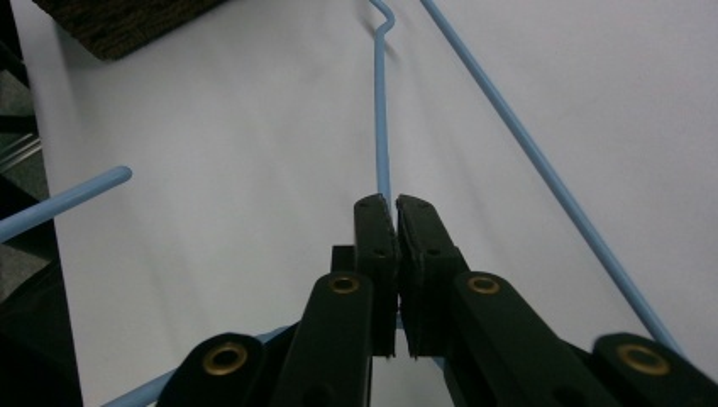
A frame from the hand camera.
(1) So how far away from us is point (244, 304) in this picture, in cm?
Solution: approx. 16.7 centimetres
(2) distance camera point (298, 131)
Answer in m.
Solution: approx. 0.194 metres
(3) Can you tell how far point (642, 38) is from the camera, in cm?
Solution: approx. 17.0 centimetres
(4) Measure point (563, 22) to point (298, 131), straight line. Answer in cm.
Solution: approx. 14.4 centimetres
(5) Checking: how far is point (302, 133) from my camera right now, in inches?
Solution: approx. 7.6 inches
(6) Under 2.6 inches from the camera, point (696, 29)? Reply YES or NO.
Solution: NO
